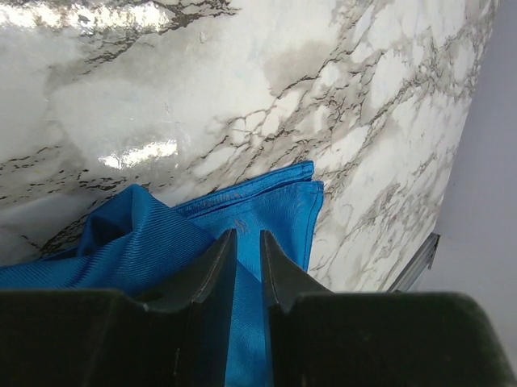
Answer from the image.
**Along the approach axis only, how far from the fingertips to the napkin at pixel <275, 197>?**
Looks like 35 mm.

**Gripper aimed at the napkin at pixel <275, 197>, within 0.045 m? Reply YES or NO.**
YES

